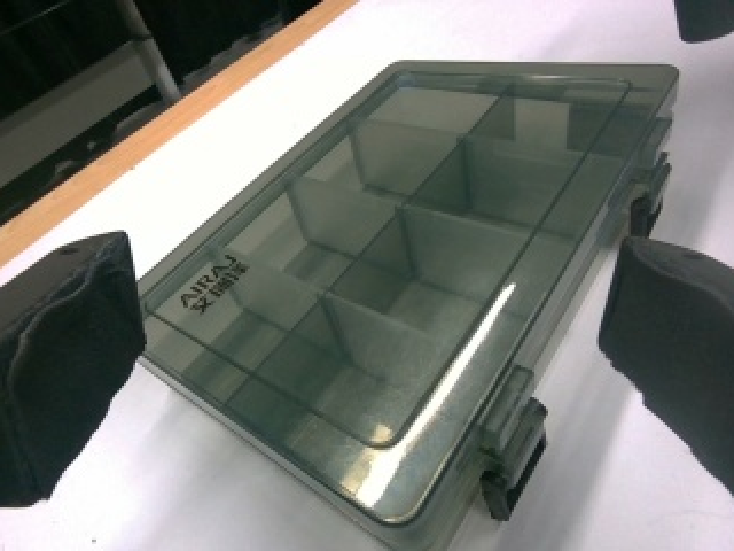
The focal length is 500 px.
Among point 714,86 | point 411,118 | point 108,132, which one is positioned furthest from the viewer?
point 108,132

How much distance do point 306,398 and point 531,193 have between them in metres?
0.13

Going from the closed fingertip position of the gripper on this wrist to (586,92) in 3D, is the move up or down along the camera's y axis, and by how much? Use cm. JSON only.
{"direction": "up", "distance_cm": 6.9}

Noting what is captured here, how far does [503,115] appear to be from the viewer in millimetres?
228

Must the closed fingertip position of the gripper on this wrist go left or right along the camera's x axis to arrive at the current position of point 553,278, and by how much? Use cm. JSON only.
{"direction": "right", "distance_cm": 5.4}

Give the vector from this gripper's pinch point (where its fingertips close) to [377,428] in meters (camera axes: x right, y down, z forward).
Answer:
(0.005, 0.042, 0.014)

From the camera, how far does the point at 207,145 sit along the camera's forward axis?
0.35m

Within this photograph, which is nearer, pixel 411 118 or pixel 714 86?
pixel 411 118

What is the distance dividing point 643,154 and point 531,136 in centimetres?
5.1

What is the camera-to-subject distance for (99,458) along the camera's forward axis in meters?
0.19

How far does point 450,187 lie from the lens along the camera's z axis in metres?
0.22

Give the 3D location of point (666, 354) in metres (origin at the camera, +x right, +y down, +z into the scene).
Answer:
(0.047, 0.012, 0.081)

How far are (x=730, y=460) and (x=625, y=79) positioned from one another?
171 mm

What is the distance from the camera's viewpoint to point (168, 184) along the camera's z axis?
0.32 m

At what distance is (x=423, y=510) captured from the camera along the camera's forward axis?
10.8cm

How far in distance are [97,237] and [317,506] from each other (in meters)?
0.11

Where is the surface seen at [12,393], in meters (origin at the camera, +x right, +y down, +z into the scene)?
(-0.045, 0.015, 0.060)

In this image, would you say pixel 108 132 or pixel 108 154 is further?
pixel 108 132

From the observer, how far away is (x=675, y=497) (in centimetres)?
14.2

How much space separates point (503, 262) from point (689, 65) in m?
0.24

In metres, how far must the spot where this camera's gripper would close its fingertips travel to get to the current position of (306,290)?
0.06

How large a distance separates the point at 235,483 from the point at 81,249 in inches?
4.54

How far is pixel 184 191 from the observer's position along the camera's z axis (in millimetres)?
314

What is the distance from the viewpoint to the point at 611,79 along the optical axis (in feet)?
0.67

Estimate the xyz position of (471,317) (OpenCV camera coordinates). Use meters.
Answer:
(0.028, 0.012, 0.138)

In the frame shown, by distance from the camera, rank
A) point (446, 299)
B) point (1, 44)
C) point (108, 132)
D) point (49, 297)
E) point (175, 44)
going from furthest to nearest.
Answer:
1. point (108, 132)
2. point (175, 44)
3. point (1, 44)
4. point (446, 299)
5. point (49, 297)

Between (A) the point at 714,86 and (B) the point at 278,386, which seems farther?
(A) the point at 714,86
